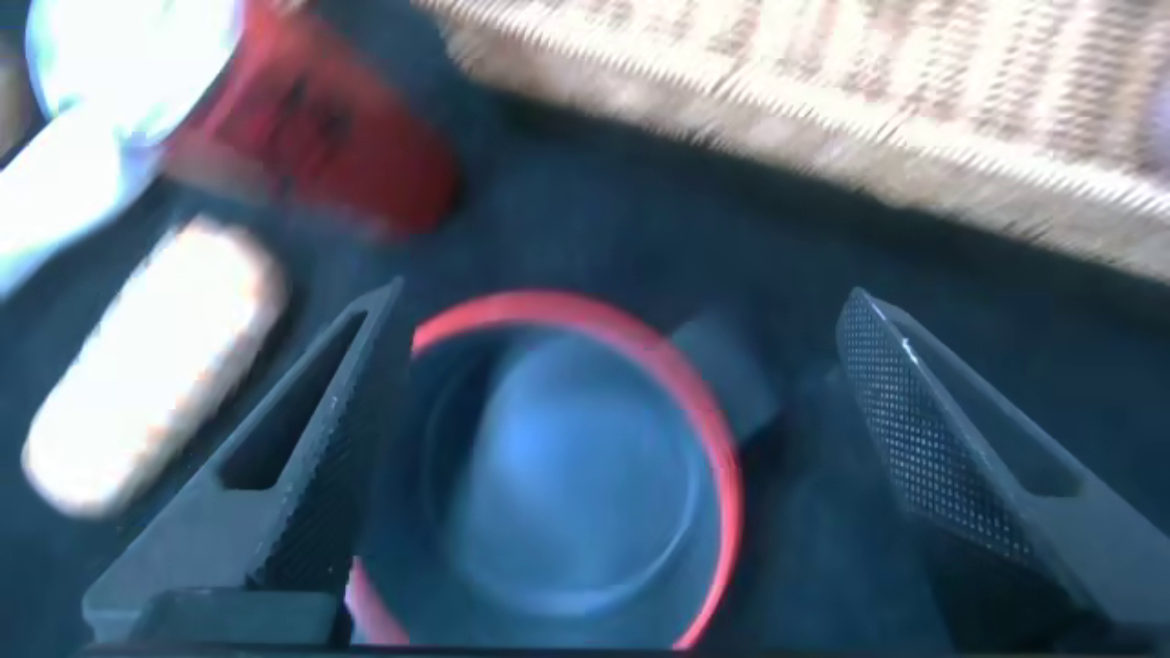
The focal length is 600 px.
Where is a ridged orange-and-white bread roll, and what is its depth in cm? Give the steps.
Pixel: (159, 366)
Endpoints: (97, 327), (209, 416)
Span in the image = sqrt((209 - 97)^2 + (416 - 327)^2) = 143 px
Real span: about 6.4 cm
Distance from the camera = focal length * real span / span in the image = 600 * 6.4 / 143 = 26.9 cm
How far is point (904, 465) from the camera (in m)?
0.10
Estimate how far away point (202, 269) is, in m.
0.27
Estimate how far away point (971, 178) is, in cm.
20.6
